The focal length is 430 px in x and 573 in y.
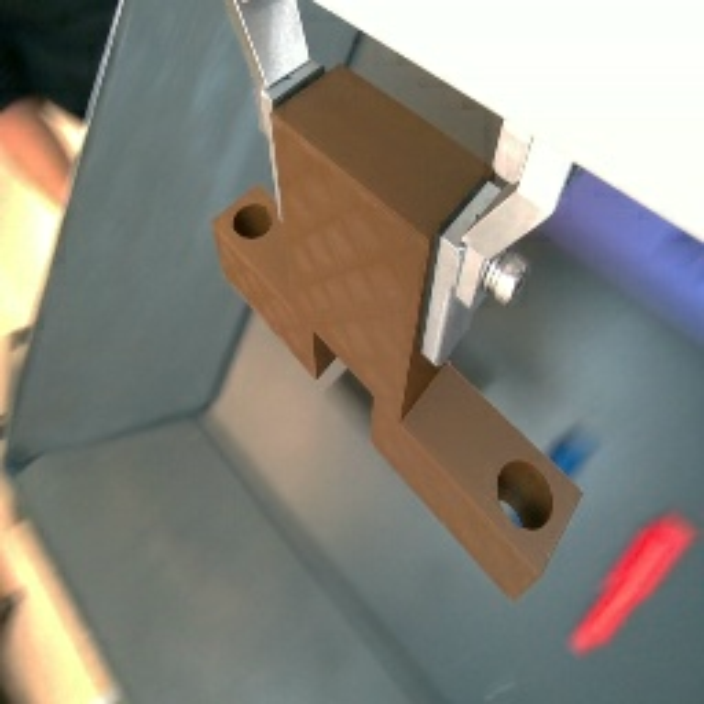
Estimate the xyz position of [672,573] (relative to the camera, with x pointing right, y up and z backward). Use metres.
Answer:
(0.268, -0.136, -0.347)

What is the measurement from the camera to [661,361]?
1.146 feet

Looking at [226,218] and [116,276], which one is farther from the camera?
[116,276]

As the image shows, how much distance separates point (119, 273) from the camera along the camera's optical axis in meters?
0.473

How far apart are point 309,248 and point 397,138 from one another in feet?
0.163

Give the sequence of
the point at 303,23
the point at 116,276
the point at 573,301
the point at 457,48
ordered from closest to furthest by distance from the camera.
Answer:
the point at 457,48, the point at 573,301, the point at 303,23, the point at 116,276

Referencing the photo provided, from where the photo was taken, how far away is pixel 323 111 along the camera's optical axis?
153 millimetres

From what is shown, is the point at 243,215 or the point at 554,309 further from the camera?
the point at 554,309

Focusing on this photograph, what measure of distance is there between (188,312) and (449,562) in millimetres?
357

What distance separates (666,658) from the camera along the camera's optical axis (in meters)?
0.350

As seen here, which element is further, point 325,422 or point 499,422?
point 325,422

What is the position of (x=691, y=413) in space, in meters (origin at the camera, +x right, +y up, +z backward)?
(0.279, -0.038, -0.341)

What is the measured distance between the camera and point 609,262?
334 mm

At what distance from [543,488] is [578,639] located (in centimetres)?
26.1

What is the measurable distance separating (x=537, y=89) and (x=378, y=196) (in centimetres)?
5.7

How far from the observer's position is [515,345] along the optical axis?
0.398 m

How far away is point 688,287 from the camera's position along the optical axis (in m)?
0.297

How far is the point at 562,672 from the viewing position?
383 mm

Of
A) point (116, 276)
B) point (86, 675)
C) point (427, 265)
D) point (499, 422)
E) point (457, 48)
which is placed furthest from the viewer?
point (86, 675)

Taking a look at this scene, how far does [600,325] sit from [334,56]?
33.2 cm

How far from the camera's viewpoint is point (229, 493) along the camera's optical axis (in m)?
0.513

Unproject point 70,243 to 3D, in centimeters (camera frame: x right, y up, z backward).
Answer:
(-28.9, 8.6, -44.9)
